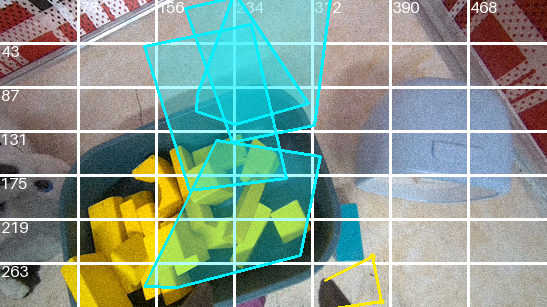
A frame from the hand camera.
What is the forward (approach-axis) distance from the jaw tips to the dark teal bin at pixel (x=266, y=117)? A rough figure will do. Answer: 173 millimetres.
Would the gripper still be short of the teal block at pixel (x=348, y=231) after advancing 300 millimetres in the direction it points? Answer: No.
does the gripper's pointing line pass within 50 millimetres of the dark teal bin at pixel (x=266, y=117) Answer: Yes.
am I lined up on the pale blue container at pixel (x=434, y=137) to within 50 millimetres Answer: No.
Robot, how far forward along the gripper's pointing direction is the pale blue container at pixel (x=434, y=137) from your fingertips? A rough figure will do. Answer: 78 millimetres.
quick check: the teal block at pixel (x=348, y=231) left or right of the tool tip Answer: Right.
